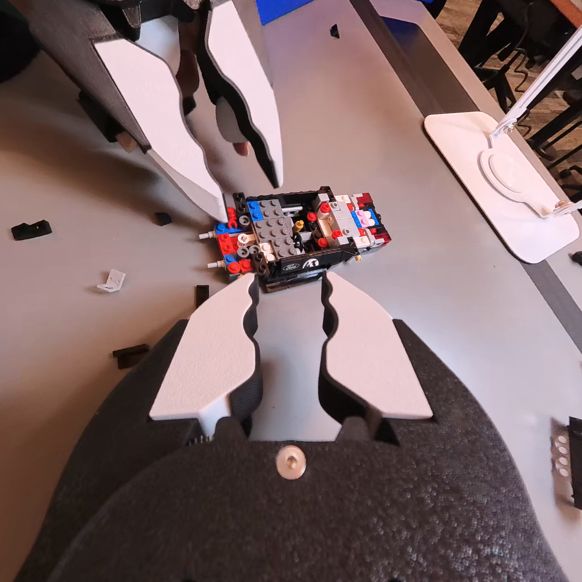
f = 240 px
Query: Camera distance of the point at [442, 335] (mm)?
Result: 210 mm from the camera.
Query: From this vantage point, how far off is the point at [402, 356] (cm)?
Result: The camera is 7.8 cm from the point at [402, 356].
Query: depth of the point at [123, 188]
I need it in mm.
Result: It's about 174 mm away.
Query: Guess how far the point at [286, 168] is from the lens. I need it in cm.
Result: The depth is 22.5 cm.
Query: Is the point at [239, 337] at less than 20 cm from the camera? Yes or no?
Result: Yes
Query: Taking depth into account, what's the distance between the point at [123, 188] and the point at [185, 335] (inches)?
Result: I get 5.9 in.
